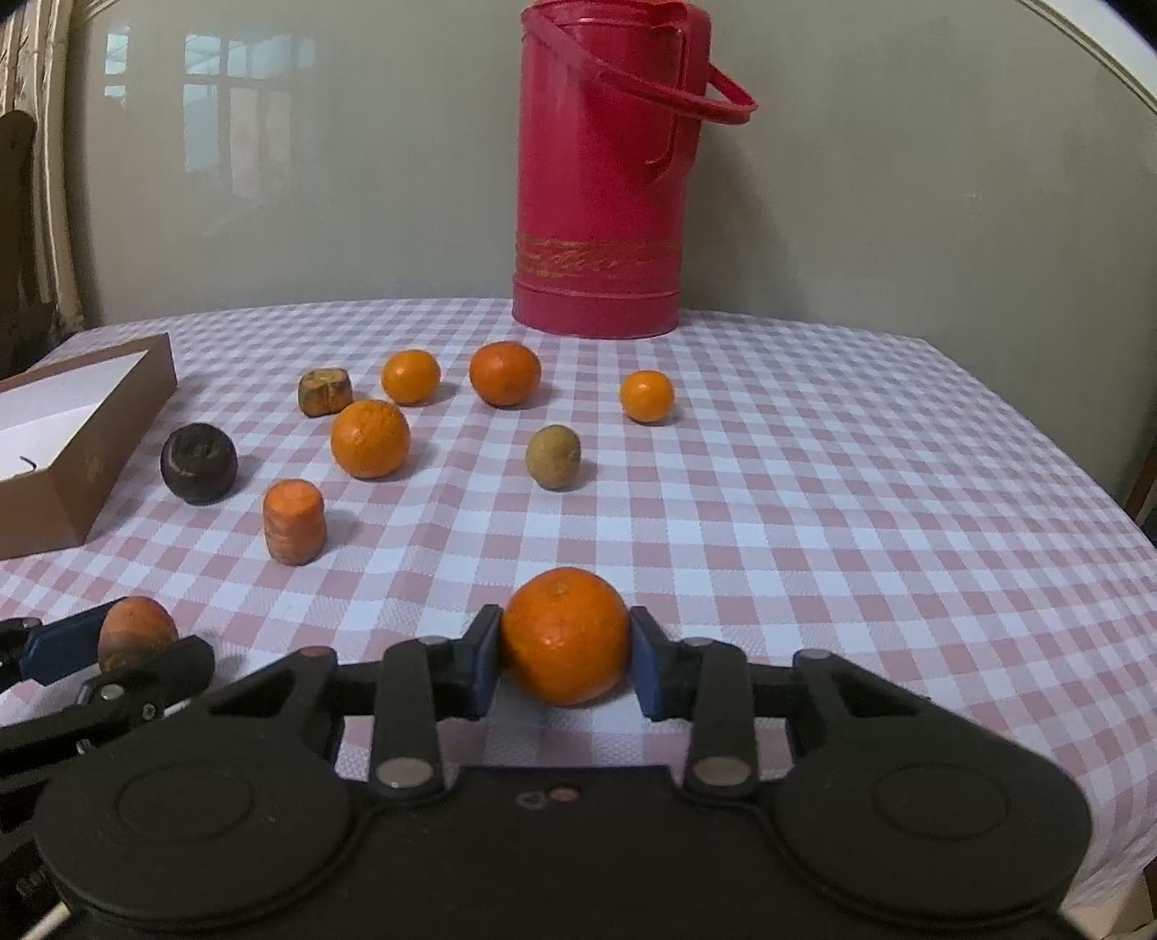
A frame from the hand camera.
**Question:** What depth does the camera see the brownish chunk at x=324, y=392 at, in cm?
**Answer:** Estimated at 29.2 cm.

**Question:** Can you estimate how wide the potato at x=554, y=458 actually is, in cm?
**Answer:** Something like 2.5 cm.

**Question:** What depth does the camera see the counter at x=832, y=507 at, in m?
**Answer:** Its depth is about 0.239 m.

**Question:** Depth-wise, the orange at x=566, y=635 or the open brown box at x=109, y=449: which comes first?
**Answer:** The orange sits closer.

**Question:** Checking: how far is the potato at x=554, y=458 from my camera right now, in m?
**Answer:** 0.231 m.

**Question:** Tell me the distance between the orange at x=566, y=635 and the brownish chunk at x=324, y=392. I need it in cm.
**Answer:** My estimate is 24.0 cm.

